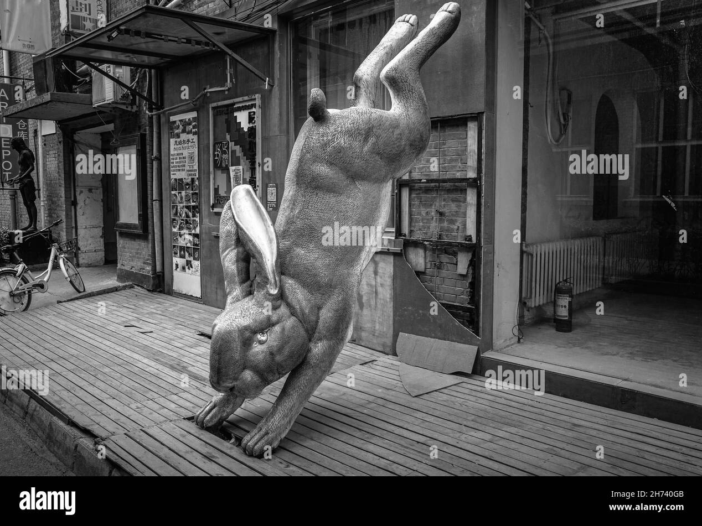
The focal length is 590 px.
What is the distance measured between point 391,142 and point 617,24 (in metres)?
3.79

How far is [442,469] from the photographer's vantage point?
365cm

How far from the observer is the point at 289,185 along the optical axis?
13.4 feet

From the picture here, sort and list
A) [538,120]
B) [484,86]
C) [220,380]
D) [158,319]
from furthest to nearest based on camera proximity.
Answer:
1. [158,319]
2. [538,120]
3. [484,86]
4. [220,380]

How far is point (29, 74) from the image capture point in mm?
14961

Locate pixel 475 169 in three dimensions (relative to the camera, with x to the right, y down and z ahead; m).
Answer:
(1.17, -0.88, 5.57)

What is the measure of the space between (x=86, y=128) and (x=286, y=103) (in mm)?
7102

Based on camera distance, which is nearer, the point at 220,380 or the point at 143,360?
the point at 220,380

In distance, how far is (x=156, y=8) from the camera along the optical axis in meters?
6.54

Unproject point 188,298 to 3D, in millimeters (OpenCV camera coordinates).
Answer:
(-2647, 578, 9674)

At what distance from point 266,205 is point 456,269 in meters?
3.13

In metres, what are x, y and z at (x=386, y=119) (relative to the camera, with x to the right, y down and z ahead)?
(0.25, -1.00, 4.12)

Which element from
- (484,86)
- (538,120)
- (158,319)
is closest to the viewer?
(484,86)

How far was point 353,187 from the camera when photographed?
13.3 feet

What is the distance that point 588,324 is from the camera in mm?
6947

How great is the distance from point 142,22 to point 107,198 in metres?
7.44

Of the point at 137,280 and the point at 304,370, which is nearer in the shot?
the point at 304,370

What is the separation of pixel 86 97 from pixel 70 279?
11.4 feet

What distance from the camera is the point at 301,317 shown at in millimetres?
3914

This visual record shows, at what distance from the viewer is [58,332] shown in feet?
24.9

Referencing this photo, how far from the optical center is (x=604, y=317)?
7267mm

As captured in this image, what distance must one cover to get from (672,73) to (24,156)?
12214 mm

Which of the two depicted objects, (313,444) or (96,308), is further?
(96,308)
